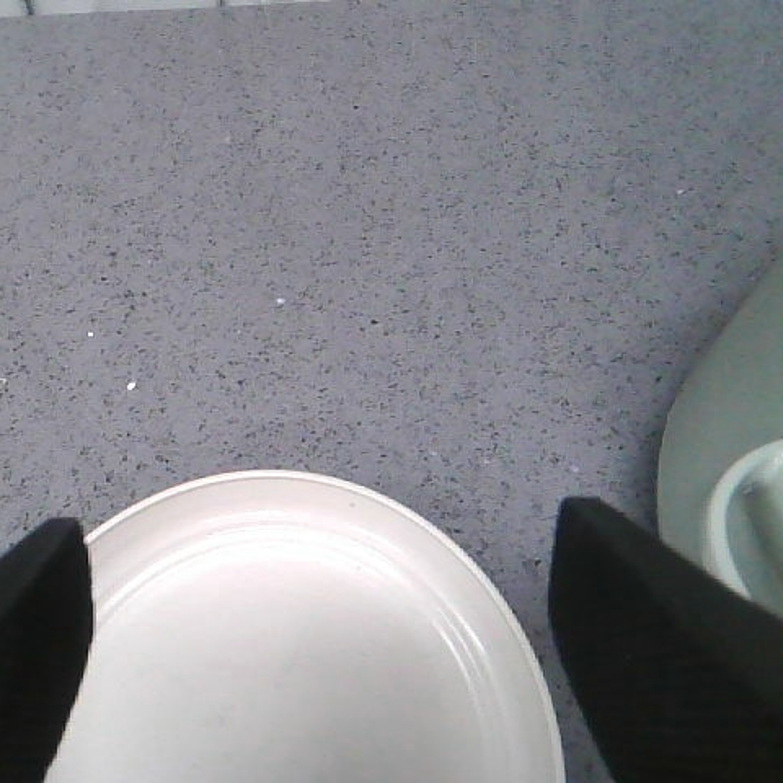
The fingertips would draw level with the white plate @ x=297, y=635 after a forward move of 145mm.
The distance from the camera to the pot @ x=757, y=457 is 218mm.
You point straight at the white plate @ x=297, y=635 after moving 4mm left and 138mm down.
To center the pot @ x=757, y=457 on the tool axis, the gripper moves 120mm right and 33mm down.
